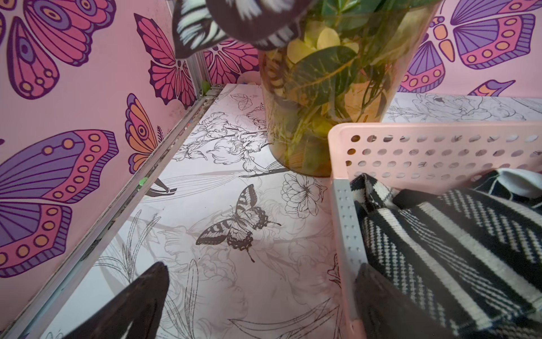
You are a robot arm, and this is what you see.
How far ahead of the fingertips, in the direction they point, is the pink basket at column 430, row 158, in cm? About 10.9 cm.
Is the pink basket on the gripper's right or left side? Right.
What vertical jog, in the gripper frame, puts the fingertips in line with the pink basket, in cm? Up 1.0 cm.
